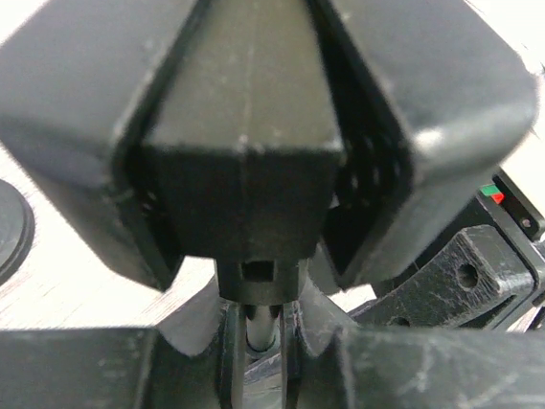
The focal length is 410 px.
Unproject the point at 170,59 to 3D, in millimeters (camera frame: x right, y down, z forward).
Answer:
(-11, -15, 43)

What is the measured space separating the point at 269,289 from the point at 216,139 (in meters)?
0.056

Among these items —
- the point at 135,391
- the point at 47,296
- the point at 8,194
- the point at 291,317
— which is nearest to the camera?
the point at 135,391

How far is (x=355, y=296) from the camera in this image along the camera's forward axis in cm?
34.9

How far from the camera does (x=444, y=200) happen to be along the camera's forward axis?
4.6cm

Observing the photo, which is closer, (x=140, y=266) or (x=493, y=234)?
(x=140, y=266)

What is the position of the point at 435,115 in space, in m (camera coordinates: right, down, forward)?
(0.015, -0.008, 0.039)

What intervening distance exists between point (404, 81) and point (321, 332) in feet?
0.170

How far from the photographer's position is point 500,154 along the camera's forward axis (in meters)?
0.041

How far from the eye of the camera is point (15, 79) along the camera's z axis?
39 mm

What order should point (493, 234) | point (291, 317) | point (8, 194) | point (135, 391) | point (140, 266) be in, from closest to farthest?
1. point (135, 391)
2. point (140, 266)
3. point (291, 317)
4. point (493, 234)
5. point (8, 194)

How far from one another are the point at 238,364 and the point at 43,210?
0.330 metres

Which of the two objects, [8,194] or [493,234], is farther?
[8,194]

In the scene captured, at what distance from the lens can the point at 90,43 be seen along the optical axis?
1.64 inches

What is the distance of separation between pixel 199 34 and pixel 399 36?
0.022 metres

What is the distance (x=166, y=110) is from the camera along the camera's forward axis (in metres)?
0.041

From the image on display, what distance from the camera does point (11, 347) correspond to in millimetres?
33

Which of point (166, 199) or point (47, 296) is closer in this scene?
point (166, 199)

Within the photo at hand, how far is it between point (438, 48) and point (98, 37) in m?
0.035

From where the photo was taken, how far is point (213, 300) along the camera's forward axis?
0.321 ft

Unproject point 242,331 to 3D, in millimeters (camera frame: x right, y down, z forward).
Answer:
(-7, 32, 103)

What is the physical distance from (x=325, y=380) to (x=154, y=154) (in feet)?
0.095

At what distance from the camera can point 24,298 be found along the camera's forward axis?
319 mm
